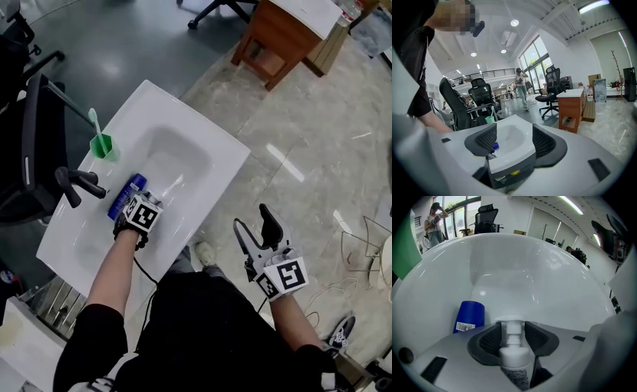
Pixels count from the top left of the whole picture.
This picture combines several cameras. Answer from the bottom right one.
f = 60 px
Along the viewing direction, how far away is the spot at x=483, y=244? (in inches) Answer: Depth: 4 inches.
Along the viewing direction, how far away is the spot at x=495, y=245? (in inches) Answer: Depth: 5 inches.
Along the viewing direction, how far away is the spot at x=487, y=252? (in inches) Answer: Depth: 5 inches.
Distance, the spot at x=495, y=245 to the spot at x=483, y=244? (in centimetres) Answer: Best guess: 3 centimetres.
